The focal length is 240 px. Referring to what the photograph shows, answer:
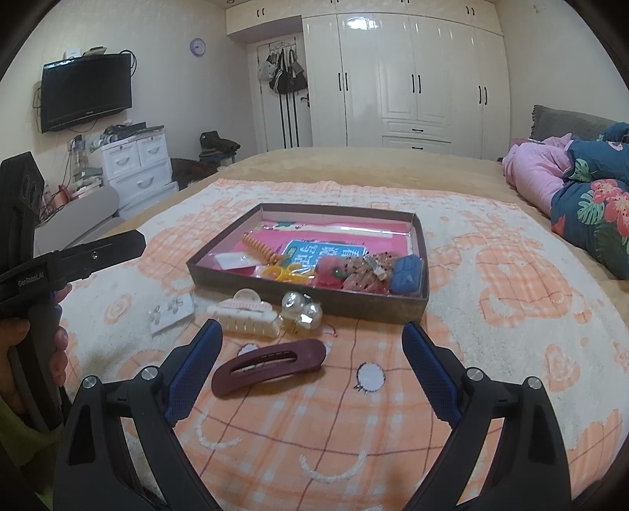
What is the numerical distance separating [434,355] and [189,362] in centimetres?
9.3

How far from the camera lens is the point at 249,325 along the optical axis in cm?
23.0

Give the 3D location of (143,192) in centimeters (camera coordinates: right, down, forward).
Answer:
(-111.6, -44.1, 127.1)

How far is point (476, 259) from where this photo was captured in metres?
0.32

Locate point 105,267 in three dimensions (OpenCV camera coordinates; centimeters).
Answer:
(-13.0, 0.6, 11.0)

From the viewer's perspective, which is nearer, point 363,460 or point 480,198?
point 363,460

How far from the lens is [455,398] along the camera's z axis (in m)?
0.06

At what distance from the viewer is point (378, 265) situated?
0.922ft

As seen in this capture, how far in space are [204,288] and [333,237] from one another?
0.735ft

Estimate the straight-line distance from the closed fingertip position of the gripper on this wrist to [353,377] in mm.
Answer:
95

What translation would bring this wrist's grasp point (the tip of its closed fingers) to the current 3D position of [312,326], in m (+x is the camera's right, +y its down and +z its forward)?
(-0.001, 0.032, 0.108)

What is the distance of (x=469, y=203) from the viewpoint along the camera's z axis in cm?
53.9

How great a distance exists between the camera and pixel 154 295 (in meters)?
0.29

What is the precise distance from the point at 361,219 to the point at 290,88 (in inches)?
124.91

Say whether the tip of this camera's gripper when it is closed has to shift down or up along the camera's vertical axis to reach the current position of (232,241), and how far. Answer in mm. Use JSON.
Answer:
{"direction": "up", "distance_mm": 65}

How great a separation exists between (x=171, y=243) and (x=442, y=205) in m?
0.62

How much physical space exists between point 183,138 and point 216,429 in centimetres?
251.7

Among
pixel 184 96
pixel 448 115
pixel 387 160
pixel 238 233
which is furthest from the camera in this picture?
pixel 448 115

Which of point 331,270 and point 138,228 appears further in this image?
point 138,228

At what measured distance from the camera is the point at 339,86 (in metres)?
2.15

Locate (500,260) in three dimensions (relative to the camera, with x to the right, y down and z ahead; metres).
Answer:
(0.308, 0.003, 0.307)

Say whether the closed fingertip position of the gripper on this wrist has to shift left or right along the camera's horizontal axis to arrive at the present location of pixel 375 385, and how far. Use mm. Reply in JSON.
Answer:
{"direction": "right", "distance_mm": 52}

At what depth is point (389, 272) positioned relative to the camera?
0.28 m

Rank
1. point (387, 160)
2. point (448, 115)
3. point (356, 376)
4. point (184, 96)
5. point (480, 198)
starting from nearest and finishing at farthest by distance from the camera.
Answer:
1. point (356, 376)
2. point (480, 198)
3. point (387, 160)
4. point (184, 96)
5. point (448, 115)

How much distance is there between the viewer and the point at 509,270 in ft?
0.93

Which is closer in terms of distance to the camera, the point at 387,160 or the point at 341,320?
the point at 341,320

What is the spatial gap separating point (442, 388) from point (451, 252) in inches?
12.85
